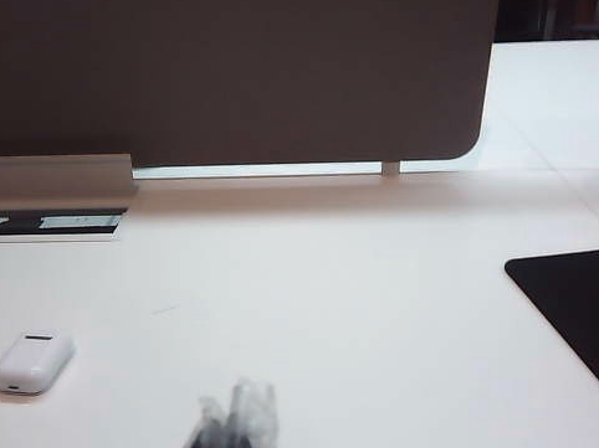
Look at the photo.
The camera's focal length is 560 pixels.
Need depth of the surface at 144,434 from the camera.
37.6 cm
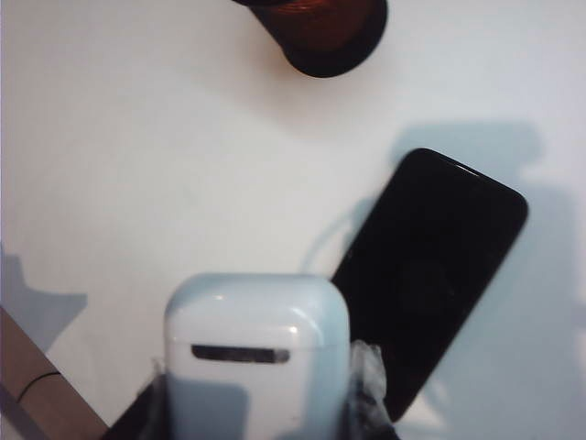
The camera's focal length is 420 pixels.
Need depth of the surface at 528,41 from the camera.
26.1 cm
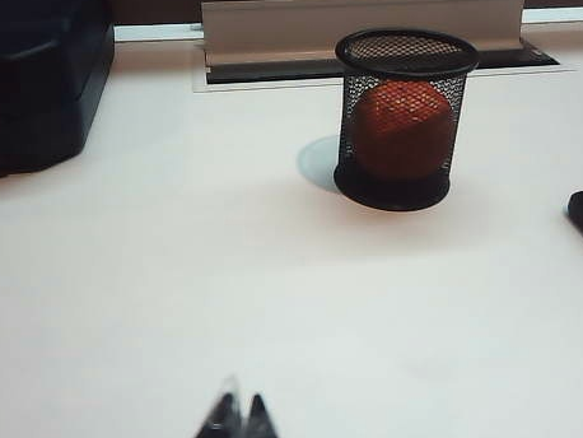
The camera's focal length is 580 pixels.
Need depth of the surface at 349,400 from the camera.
26.6 cm
